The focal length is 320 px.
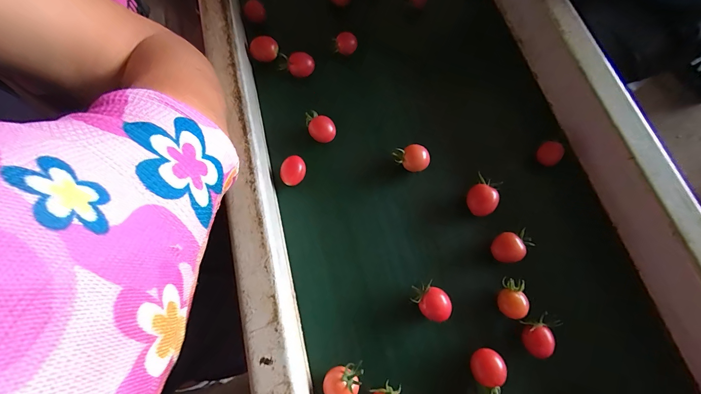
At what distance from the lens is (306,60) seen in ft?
1.130

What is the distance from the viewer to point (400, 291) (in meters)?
0.290

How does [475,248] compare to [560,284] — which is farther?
[560,284]

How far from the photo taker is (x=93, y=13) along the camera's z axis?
231 millimetres

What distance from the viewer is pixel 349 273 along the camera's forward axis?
0.296m

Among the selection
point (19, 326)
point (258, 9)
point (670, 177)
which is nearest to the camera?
point (19, 326)

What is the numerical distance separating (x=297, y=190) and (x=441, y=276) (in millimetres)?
165

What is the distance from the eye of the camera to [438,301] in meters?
0.261

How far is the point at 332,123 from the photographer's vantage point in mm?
323

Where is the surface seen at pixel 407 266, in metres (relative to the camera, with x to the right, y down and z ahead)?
(0.054, 0.065, 0.297)

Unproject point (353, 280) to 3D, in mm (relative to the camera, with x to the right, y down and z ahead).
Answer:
(3, 78, 294)

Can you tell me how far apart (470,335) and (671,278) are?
16.5cm

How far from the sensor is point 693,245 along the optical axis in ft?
0.794

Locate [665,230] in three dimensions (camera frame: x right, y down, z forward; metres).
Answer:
(0.251, 0.026, 0.251)

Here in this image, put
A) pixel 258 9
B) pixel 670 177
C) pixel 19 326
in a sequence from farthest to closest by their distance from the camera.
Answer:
1. pixel 258 9
2. pixel 670 177
3. pixel 19 326

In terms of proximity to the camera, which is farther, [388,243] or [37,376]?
[388,243]

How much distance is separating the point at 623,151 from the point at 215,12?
41.1cm

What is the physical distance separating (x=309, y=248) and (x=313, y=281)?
3.1 centimetres

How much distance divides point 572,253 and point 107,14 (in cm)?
49.5

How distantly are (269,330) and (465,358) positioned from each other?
0.169 metres

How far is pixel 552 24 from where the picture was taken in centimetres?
32.0

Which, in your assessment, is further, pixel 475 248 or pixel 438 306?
pixel 475 248

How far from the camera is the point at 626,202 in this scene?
28.0 centimetres
